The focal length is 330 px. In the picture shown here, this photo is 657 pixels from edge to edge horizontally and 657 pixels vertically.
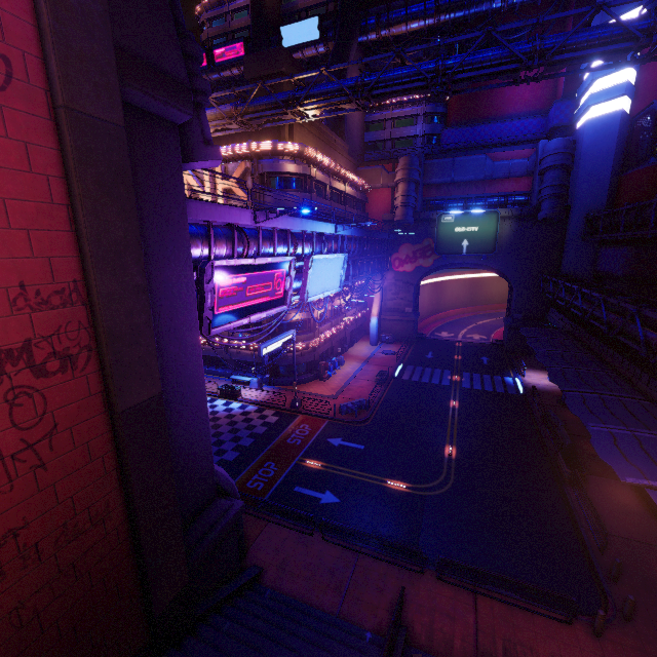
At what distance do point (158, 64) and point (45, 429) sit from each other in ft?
32.8

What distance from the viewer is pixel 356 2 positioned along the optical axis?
151 ft

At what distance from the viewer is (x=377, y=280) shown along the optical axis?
45.3m

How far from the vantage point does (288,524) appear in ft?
56.3

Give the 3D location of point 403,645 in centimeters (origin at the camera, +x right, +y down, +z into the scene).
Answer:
(267, 1121, 1162)

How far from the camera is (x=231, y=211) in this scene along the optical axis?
46.1 feet

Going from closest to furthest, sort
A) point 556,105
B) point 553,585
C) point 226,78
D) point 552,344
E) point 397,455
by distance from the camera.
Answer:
point 553,585, point 397,455, point 552,344, point 556,105, point 226,78

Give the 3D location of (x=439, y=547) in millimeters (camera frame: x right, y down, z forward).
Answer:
(5409, 10644, 15953)

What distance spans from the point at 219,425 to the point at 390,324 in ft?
101

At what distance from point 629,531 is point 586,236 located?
1234 inches

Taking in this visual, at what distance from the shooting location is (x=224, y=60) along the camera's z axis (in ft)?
182

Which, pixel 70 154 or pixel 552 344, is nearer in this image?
pixel 70 154

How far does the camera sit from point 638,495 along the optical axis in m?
18.9

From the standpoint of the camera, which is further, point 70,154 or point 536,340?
point 536,340

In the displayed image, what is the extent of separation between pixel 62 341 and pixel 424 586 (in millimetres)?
16024

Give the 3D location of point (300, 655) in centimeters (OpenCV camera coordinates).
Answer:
(-91, 1054, 1059)

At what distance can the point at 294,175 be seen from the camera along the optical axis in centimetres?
3047

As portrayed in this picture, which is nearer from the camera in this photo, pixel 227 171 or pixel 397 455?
pixel 397 455

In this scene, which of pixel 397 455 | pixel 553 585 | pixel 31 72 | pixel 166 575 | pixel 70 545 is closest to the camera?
pixel 31 72

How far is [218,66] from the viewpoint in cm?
5597

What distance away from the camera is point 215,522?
12.3m

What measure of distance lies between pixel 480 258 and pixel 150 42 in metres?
43.2

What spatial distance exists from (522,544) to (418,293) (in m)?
40.4
